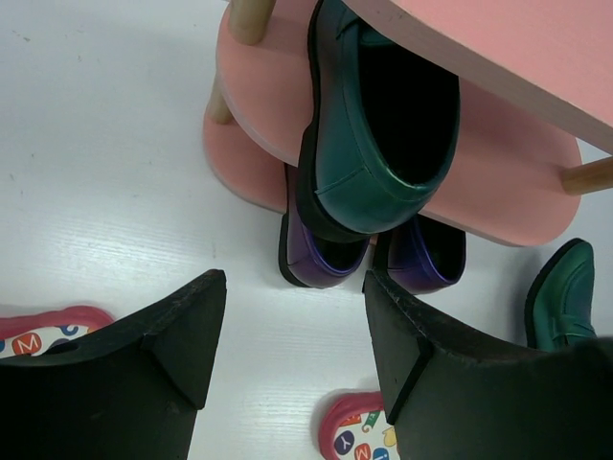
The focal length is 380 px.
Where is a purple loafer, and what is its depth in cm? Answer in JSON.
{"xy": [422, 253], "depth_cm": 41.0}
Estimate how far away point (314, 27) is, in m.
0.303
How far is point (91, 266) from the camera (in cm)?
40.7
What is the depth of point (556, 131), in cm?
39.2
